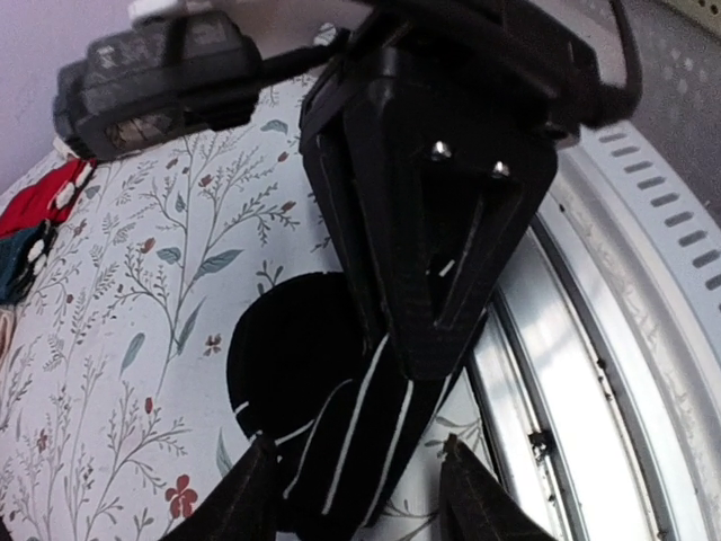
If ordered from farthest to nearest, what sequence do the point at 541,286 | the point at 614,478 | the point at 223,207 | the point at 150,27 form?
the point at 223,207 > the point at 541,286 > the point at 614,478 > the point at 150,27

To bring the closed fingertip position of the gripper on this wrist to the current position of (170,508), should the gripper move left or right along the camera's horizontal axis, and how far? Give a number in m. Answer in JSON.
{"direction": "left", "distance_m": 0.077}

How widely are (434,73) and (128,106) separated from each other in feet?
0.240

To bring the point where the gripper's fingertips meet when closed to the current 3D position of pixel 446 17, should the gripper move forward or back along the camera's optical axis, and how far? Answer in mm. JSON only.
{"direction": "back", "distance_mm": 26}

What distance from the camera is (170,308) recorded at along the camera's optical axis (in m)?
0.182

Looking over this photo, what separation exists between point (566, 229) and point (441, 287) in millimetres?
72

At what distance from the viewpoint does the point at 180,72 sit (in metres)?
0.073

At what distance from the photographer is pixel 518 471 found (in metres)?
0.101

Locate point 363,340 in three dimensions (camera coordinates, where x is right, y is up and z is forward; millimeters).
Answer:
(2, -27, 135)

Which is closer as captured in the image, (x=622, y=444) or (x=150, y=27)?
(x=150, y=27)

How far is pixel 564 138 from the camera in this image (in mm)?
98

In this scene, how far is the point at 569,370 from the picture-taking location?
113 millimetres

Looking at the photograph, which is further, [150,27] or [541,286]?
[541,286]

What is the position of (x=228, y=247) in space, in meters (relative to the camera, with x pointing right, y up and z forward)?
(-0.067, 0.009, 0.192)

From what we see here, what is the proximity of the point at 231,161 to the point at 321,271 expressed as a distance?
0.120m

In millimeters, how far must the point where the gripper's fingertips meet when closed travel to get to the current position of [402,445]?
13

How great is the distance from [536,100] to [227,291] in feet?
0.497

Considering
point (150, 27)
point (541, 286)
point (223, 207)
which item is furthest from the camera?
point (223, 207)

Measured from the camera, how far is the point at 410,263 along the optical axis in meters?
0.095

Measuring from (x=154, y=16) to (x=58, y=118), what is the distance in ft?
0.108

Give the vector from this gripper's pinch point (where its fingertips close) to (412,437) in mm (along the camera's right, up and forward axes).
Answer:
(15, 4, 5)

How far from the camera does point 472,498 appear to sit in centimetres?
6.4

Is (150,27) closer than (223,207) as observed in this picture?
Yes

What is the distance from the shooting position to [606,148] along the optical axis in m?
0.154

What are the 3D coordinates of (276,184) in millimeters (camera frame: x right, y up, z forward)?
(-45, 45, 208)

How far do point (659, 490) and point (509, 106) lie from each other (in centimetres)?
12.8

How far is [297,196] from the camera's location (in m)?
0.197
